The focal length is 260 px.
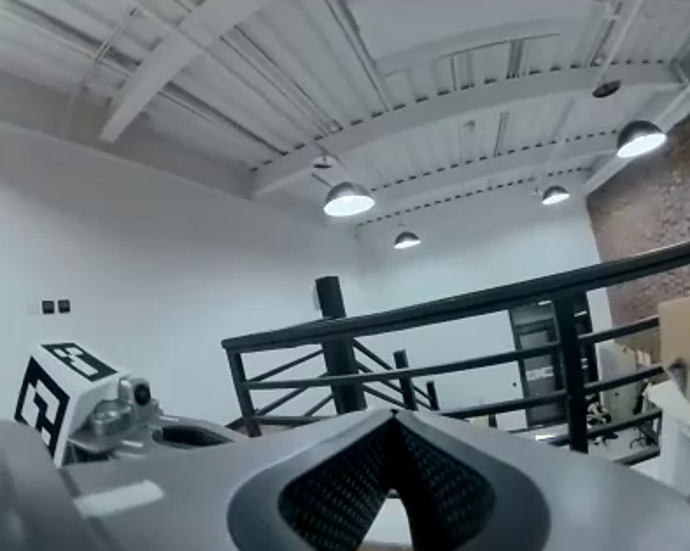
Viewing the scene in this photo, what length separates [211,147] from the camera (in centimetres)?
282.0

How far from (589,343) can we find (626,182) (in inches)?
200.26

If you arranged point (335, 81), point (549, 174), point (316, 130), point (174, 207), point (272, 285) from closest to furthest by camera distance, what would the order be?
point (335, 81) < point (174, 207) < point (316, 130) < point (272, 285) < point (549, 174)

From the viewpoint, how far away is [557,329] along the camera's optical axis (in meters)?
0.676

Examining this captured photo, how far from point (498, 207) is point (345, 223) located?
3.556 metres

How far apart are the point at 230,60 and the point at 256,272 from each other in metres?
2.330

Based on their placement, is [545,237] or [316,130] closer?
[316,130]

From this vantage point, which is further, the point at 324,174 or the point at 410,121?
the point at 324,174

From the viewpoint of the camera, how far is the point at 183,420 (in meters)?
0.199

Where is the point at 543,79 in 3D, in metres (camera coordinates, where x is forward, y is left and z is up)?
(1.879, -1.949, 2.093)

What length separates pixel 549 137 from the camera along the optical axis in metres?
3.215

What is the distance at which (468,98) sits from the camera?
2247mm

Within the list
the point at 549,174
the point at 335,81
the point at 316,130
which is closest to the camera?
the point at 335,81

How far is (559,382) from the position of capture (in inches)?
183.23

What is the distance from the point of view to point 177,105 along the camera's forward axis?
207.7 centimetres

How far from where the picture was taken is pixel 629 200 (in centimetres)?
293.8

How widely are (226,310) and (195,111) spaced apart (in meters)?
2.003

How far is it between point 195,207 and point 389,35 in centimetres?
242.8

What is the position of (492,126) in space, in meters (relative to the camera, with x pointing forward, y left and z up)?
(2.988, -1.953, 2.093)

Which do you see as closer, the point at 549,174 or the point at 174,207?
the point at 174,207

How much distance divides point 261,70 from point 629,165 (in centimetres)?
555.0

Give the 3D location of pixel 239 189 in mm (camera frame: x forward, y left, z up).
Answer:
(3316, 1378, 1087)

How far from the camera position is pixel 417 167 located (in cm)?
405.7
